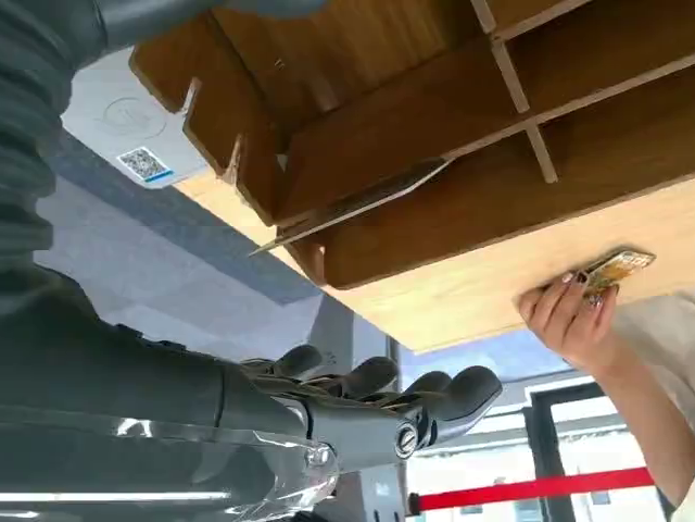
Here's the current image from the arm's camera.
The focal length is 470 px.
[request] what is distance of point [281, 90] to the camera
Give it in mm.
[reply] 213
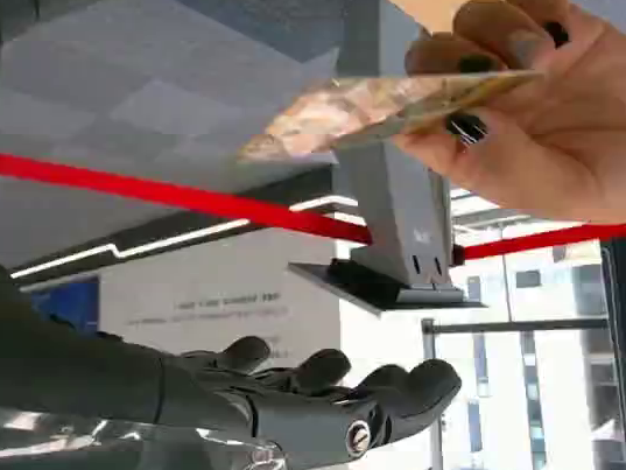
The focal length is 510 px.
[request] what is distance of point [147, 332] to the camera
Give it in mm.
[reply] 4023
